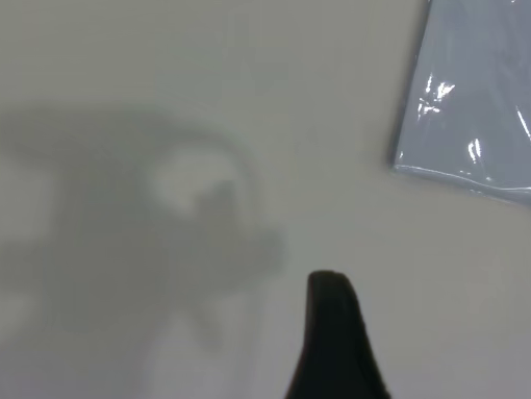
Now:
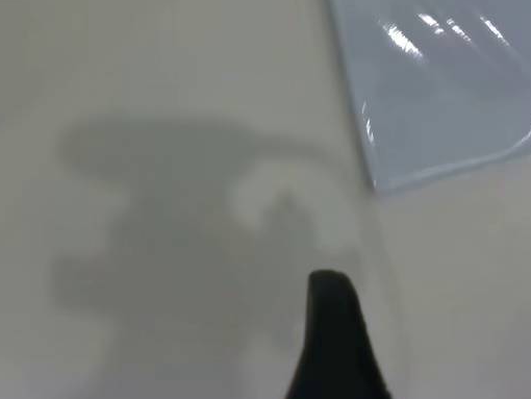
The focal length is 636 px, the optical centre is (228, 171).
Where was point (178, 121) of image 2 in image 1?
[213, 105]
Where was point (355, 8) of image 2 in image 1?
[393, 80]
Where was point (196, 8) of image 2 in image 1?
[267, 21]
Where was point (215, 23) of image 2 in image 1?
[277, 40]
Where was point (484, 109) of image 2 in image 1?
[460, 206]
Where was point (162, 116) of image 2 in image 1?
[202, 95]
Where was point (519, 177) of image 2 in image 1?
[465, 273]
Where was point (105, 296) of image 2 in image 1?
[87, 225]
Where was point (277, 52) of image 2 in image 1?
[317, 86]
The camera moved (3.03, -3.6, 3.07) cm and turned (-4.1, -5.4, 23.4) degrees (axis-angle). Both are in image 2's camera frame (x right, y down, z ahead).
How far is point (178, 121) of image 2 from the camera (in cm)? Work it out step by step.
Match in image 1: (213, 105)
Lens distortion: small
With the camera's turn undone = (213, 105) rotated by (4.1, 5.4, -23.4) degrees = (237, 59)
Shift in y = 59 - 121 = -62 px
Pixels from centre = 59 - 171 = -112 px
Depth = (focal length * move down - pixels from centre * move ahead) / shift = (636 * (-3.6) - (-112) * 3.07) / (-62) = (-2289.6 - (-343.84)) / (-62) = -1945.76 / (-62) = 31.4 cm
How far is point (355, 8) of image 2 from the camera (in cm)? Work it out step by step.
Match in image 1: (393, 80)
Lens distortion: small
With the camera's turn undone = (393, 80) rotated by (4.1, 5.4, -23.4) degrees = (398, -42)
Shift in y = -42 - 8 = -50 px
Pixels from centre = -42 - 171 = -213 px
Depth = (focal length * move down - pixels from centre * move ahead) / shift = (636 * (-3.6) - (-213) * 3.07) / (-50) = (-2289.6 - (-653.91)) / (-50) = -1635.69 / (-50) = 32.7 cm
